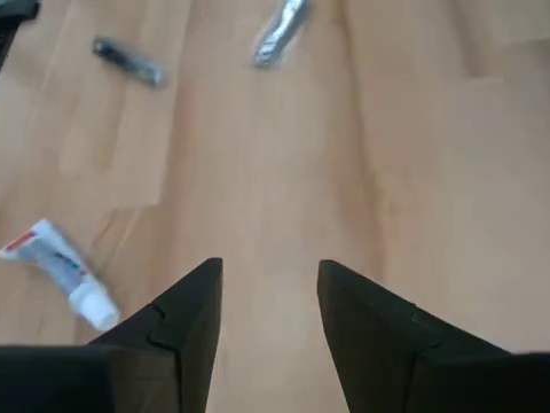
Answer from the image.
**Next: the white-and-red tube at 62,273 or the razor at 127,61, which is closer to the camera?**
The nearer one is the white-and-red tube.

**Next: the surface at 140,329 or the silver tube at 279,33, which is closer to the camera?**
The nearer one is the surface at 140,329.

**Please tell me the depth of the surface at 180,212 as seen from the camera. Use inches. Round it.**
Depth: 9 in.

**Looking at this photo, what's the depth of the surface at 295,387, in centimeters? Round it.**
Around 19 cm.

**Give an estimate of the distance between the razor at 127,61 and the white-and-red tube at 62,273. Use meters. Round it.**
Roughly 0.18 m in a straight line.

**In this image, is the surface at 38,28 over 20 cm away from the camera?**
yes

